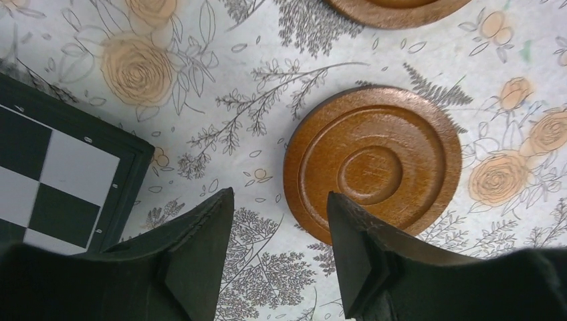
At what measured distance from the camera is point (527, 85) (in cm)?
16.8

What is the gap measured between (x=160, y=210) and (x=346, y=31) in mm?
163

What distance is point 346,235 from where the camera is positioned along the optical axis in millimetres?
109

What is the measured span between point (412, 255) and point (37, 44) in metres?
0.20

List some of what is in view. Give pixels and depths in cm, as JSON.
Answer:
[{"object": "chessboard", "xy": [53, 180], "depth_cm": 16.3}, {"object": "ringed coaster", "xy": [374, 164], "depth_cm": 17.9}]

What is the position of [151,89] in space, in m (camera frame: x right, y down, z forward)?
(-0.077, -0.043, 0.165)

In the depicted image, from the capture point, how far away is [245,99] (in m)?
0.17

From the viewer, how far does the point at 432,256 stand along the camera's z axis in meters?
0.07

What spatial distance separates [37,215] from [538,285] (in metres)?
0.23

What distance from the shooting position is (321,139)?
169 millimetres

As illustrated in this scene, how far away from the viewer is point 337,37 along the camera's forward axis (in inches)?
6.15

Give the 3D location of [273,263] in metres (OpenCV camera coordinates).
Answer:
(-0.009, 0.075, 0.215)

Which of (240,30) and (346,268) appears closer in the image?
(346,268)

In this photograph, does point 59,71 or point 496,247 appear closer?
point 59,71

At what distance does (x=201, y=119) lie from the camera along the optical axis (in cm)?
17.2

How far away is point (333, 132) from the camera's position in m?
0.17

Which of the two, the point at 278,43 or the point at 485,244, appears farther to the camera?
the point at 485,244

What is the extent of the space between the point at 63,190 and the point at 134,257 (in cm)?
13.9
